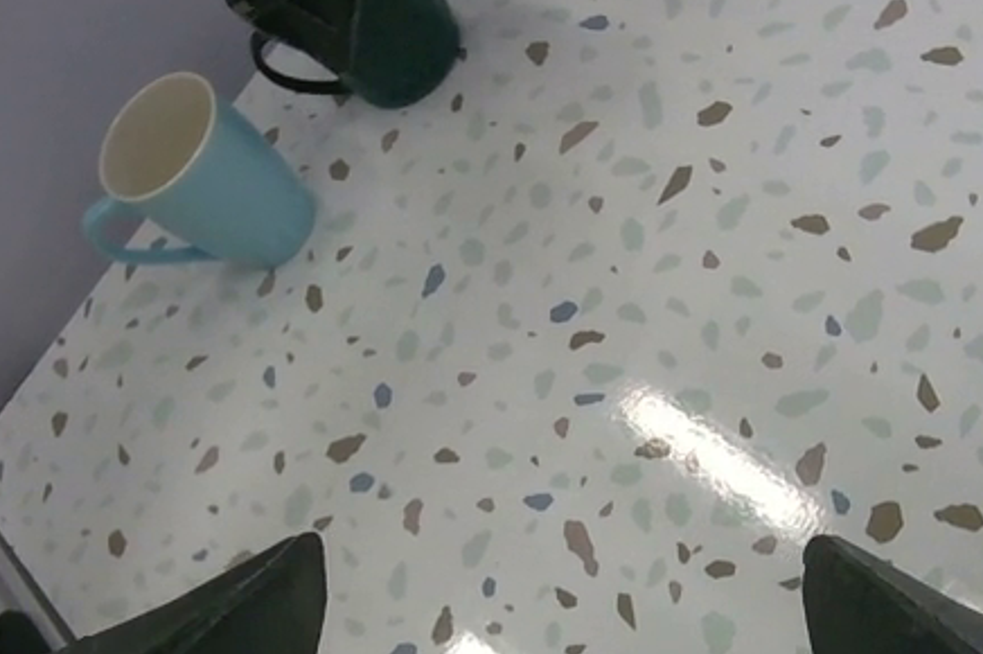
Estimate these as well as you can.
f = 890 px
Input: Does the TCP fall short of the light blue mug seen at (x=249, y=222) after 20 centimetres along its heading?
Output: Yes.
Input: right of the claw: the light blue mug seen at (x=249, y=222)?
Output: No.
